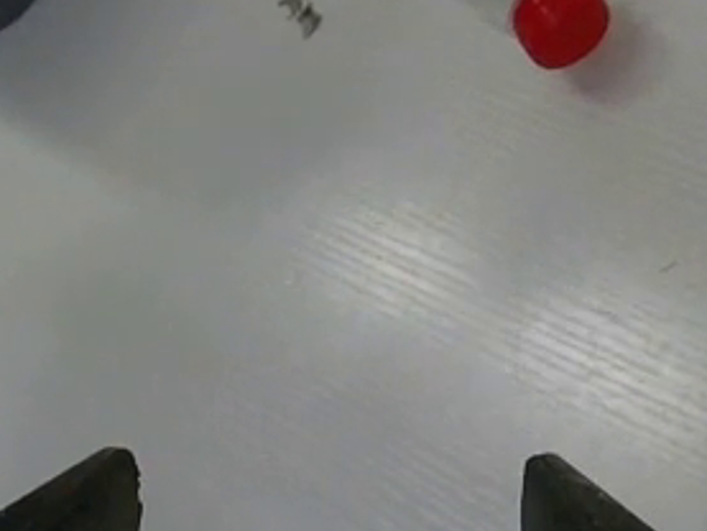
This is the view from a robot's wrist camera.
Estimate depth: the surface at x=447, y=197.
15.6in
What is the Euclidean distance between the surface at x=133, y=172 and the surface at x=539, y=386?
9.1in
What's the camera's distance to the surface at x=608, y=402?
13.6in
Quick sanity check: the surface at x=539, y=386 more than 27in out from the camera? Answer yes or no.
no
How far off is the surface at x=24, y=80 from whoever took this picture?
21.3in
